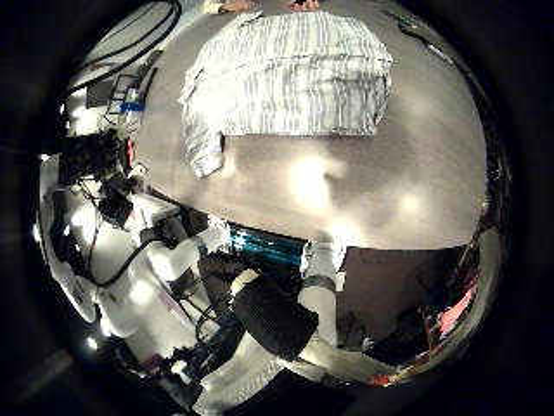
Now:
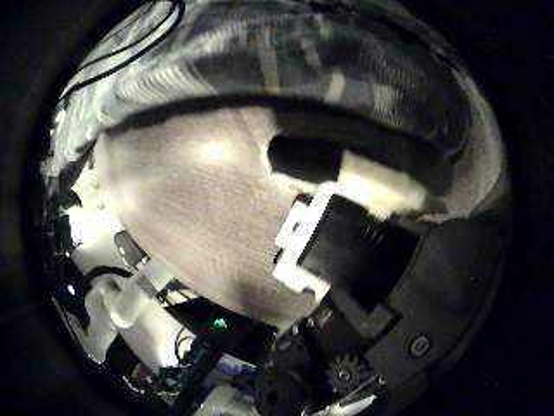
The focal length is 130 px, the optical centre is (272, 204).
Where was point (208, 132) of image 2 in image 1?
[300, 139]
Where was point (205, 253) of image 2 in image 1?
[287, 182]
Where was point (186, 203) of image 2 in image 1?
[286, 160]
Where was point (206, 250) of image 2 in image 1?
[289, 180]
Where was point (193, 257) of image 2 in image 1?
[278, 188]
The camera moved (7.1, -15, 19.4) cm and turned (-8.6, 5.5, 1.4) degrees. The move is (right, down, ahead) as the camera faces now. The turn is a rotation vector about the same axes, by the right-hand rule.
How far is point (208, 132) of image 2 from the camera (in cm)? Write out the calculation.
Same point in image 1: (300, 139)
Lens distortion: too large to triangulate
Depth ≈ 6.4 cm
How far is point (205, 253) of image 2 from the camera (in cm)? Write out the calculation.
Same point in image 1: (287, 182)
Lens distortion: too large to triangulate
Depth ≈ 11.4 cm
